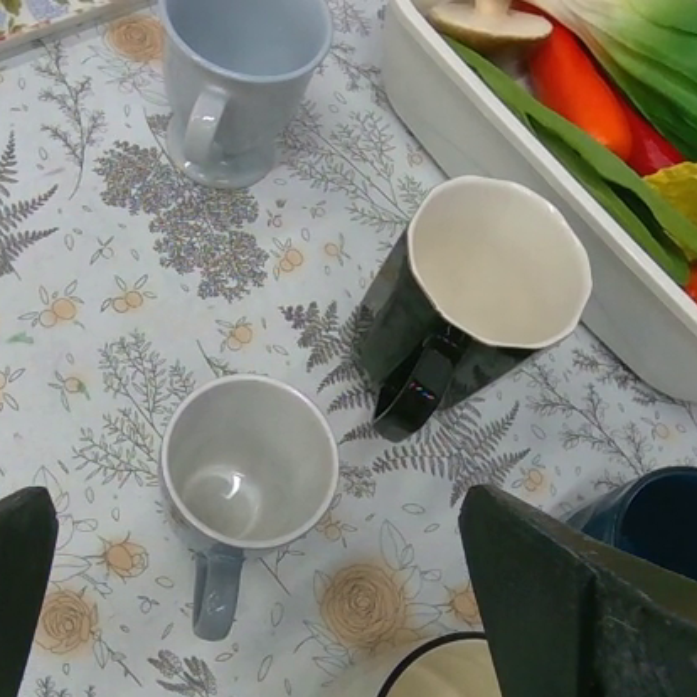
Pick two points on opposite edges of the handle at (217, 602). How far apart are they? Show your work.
True span ~ 3.4 cm
Opposite edges: (215, 641), (220, 553)
Span in pixels = sqrt((220 - 215)**2 + (641 - 553)**2) = 88 px
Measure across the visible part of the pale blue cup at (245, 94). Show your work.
True span ~ 7.0 cm
Opposite edges: (167, 94), (303, 94)
Span in pixels = 303 - 167 = 136 px
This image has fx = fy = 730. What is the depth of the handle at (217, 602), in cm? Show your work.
Distance from the camera = focal length * true span / span in pixels = 730 * 3.4 / 88 = 28.2 cm
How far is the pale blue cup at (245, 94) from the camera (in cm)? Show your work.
Distance from the camera = focal length * true span / span in pixels = 730 * 7.0 / 136 = 37.6 cm
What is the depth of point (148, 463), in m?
0.359
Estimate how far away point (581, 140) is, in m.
0.408
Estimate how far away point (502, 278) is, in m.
0.313
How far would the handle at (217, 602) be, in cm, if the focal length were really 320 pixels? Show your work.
Distance from the camera = focal length * true span / span in pixels = 320 * 3.4 / 88 = 12.4 cm
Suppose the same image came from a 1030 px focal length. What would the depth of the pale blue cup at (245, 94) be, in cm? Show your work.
Distance from the camera = focal length * true span / span in pixels = 1030 * 7.0 / 136 = 53.0 cm
